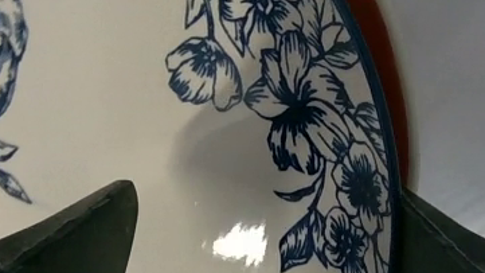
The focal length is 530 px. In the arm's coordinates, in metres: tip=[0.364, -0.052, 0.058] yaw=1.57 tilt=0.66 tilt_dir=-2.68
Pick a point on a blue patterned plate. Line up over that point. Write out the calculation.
Blue patterned plate: at (81, 10)
Where the gripper would land: (275, 174)
Offset right in the image ~ -0.068 m
Offset up in the image ~ 0.048 m
Image right, in the arm's axes = (cos(yaw), sin(yaw)) = (cos(1.57), sin(1.57)) = (0.001, 1.000)
Image up, in the arm's axes = (-sin(yaw), cos(yaw)) = (-1.000, 0.001)
Move = offset right * image right + offset up * image up = -0.068 * (0.001, 1.000) + 0.048 * (-1.000, 0.001) = (-0.048, -0.068) m
Goal = tip + move = (0.364, -0.052) + (-0.048, -0.068) = (0.316, -0.120) m
Distance to move = sqrt((-0.048)**2 + (-0.068)**2) = 0.083 m
Lined up already (within 0.02 m)? 0.083 >= 0.02, so no
